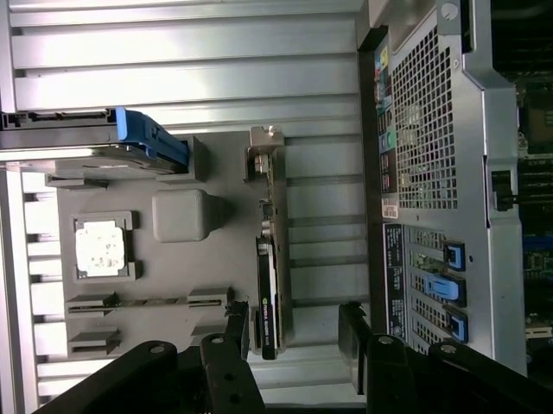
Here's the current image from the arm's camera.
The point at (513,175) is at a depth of 0.16 m.
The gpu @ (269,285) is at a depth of 0.25 m.
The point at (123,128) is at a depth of 0.16 m.
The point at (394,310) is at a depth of 0.32 m.
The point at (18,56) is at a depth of 0.33 m.
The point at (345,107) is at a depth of 0.33 m.
